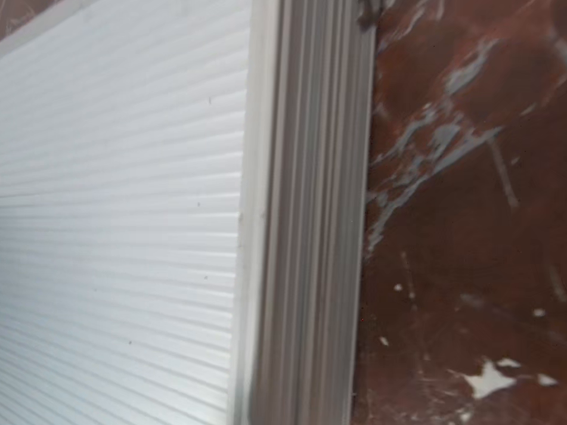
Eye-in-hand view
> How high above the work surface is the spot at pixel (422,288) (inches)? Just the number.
0.0
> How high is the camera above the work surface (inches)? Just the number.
5.7
